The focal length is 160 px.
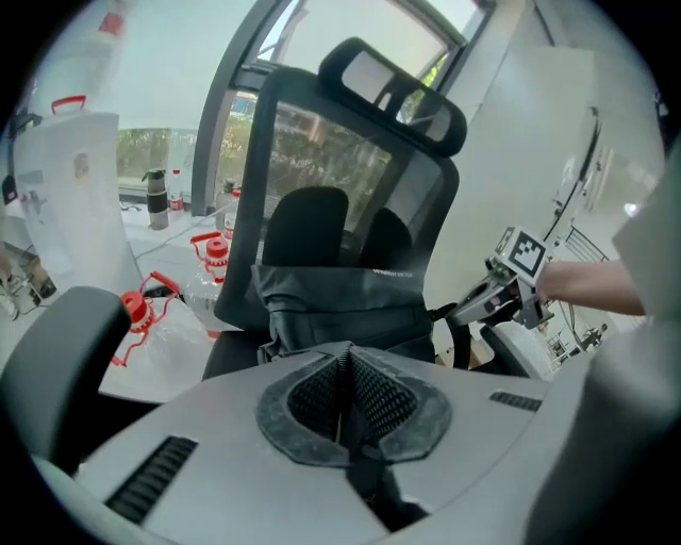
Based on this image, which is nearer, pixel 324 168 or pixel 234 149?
pixel 324 168

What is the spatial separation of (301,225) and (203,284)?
1.247 feet

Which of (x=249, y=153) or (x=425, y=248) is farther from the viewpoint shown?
(x=425, y=248)

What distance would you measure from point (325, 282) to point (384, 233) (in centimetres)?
18.5

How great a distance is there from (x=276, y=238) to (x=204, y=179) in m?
0.674

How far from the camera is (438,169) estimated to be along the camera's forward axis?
351 millimetres

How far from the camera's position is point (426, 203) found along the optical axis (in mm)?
365

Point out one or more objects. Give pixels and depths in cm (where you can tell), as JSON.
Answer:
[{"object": "dark strap", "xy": [367, 484]}, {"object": "grey-black bag", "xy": [341, 303], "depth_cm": 22.4}]

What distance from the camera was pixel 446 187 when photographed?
368 mm

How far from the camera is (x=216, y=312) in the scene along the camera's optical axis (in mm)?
269

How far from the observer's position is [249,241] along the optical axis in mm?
234

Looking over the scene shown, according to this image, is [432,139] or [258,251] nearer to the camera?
[258,251]

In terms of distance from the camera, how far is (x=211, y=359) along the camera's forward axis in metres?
0.233

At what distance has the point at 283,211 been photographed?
0.247 meters

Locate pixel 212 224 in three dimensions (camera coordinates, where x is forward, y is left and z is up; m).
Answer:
(0.613, 0.604, 0.219)

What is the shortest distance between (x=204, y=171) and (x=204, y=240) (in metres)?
0.380

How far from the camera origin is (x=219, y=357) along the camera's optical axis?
0.241 m

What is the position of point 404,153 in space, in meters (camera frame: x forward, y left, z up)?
(0.312, -0.147, 0.274)
